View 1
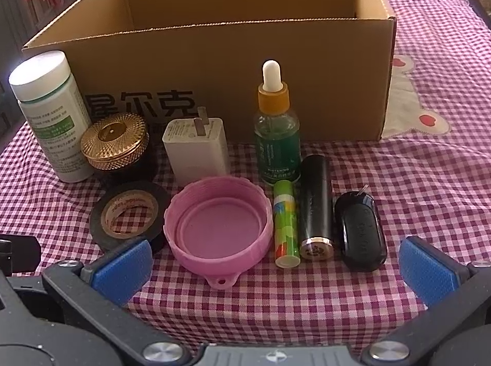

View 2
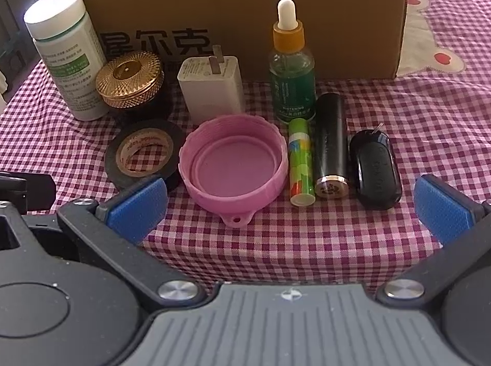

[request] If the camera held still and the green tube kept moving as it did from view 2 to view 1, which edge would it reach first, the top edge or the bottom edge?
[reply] the bottom edge
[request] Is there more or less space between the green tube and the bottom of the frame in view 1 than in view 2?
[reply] less
